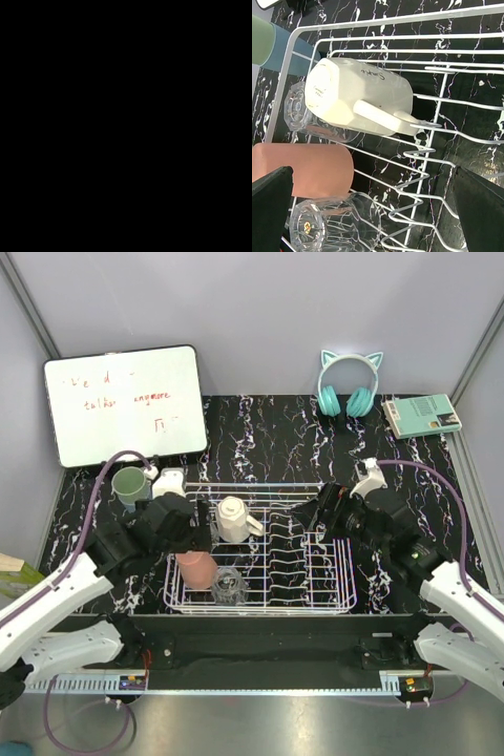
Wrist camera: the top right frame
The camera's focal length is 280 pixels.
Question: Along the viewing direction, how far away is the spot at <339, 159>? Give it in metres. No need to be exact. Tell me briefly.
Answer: From where the picture was taken, the spot at <339, 159> is about 0.40m away.

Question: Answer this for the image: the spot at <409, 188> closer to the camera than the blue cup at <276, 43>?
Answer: Yes

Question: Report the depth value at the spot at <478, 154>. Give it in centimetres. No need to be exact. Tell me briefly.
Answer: The camera sees the spot at <478, 154> at a depth of 31cm.

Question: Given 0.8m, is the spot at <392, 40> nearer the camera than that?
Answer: Yes

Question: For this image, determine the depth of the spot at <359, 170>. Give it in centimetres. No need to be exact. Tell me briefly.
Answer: From where the picture was taken, the spot at <359, 170> is about 43cm away.

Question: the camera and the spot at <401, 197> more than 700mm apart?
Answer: No

